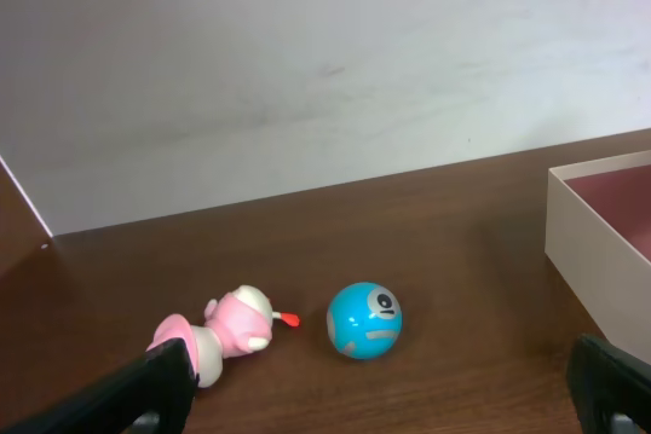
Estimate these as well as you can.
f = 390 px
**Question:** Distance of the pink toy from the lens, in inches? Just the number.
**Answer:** 12.6

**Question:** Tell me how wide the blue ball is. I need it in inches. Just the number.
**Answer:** 2.2

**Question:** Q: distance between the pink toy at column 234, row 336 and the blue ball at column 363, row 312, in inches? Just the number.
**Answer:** 4.5

